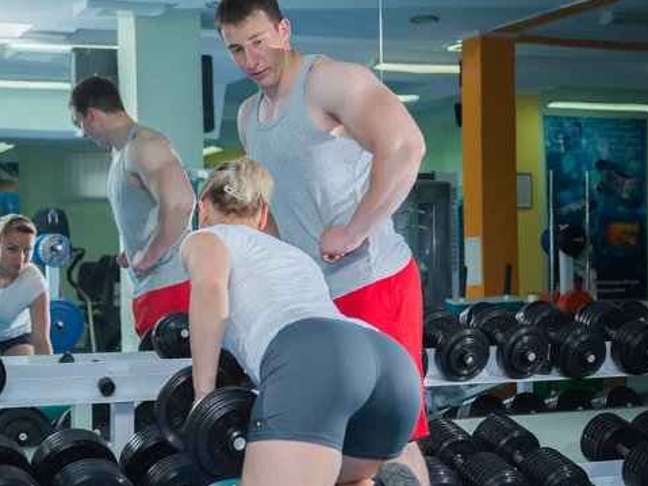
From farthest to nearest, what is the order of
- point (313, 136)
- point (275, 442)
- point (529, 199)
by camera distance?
point (529, 199), point (313, 136), point (275, 442)

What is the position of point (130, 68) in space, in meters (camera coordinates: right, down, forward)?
(-0.69, -0.62, 3.49)

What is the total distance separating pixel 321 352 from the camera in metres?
1.74

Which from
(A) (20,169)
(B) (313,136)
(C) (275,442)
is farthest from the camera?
(A) (20,169)

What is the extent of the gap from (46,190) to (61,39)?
524 millimetres

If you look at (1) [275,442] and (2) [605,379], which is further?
(2) [605,379]

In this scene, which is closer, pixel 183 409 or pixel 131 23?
pixel 183 409

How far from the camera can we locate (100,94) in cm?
344

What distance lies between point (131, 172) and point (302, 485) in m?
1.86

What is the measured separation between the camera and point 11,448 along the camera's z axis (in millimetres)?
2661

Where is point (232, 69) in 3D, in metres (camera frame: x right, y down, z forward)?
(-0.33, -0.62, 3.53)

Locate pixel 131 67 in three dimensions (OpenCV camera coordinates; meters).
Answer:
(-0.68, -0.62, 3.50)

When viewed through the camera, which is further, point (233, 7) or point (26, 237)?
point (26, 237)

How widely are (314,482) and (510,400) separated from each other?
2.65 metres

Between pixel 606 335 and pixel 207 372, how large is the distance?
7.48ft

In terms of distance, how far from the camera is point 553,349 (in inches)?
145

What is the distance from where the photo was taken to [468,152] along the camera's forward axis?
4087 millimetres

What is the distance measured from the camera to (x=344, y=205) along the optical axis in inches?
87.6

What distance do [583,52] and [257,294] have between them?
2.87 meters

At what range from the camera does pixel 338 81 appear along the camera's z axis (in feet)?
7.19

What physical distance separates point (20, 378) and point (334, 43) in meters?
1.73

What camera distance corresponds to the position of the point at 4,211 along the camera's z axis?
338 cm

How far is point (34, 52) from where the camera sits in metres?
3.40
